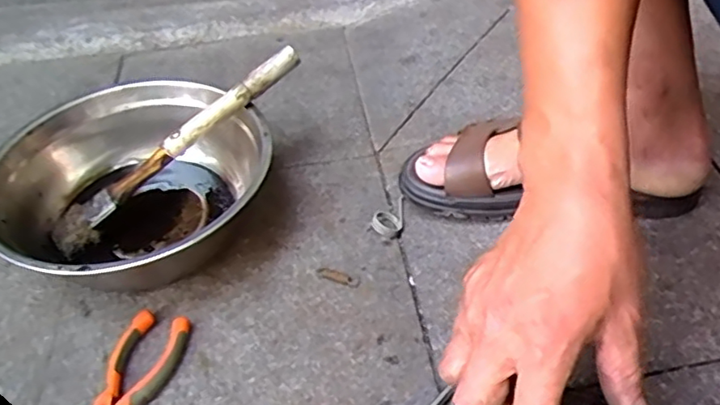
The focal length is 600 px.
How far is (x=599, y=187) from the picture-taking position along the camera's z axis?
0.30m

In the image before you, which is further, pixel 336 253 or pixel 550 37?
pixel 336 253

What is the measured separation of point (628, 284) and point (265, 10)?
658mm

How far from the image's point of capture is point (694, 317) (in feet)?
1.51

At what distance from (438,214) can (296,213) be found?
13.8 cm

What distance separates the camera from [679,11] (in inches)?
17.97

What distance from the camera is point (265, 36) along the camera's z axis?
2.669 ft

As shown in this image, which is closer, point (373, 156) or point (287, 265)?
point (287, 265)

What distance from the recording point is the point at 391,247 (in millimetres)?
542

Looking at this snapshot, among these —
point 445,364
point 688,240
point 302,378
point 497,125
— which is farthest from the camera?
point 497,125

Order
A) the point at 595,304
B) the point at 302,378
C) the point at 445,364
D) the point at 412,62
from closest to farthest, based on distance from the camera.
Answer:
1. the point at 595,304
2. the point at 445,364
3. the point at 302,378
4. the point at 412,62

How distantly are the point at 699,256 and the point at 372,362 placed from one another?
0.28m

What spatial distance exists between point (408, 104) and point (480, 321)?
41.4 cm

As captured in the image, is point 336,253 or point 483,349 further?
point 336,253

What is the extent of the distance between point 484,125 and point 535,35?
0.852ft

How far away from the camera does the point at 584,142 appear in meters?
0.30

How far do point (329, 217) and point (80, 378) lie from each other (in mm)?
251

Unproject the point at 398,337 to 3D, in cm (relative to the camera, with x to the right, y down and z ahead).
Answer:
(3.1, 10.8, 47.8)

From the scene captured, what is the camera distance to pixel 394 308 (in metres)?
0.50

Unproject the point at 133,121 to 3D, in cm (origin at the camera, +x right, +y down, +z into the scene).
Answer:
(-24.1, -8.6, 63.4)

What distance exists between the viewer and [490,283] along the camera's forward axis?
31.5 cm

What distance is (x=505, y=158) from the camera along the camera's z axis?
51.8 centimetres

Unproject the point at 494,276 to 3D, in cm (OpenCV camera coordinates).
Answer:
(7.2, 3.9, 31.7)
